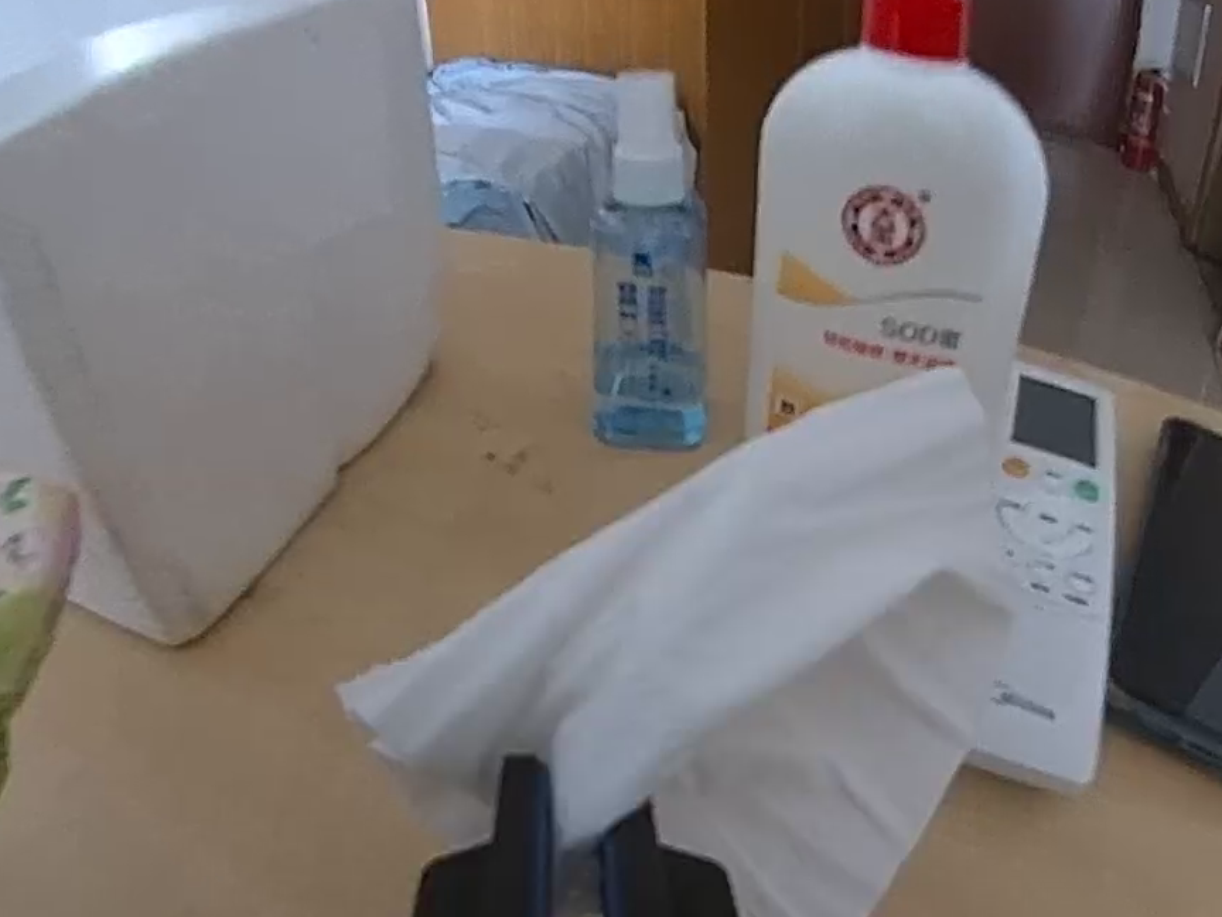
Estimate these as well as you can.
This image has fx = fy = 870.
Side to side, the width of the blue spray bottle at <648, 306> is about 36 millimeters.
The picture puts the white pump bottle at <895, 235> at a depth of 203 millimeters.
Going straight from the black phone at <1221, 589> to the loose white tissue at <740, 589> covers 215 millimeters.
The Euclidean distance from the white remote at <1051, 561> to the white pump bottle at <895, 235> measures 105 millimeters.
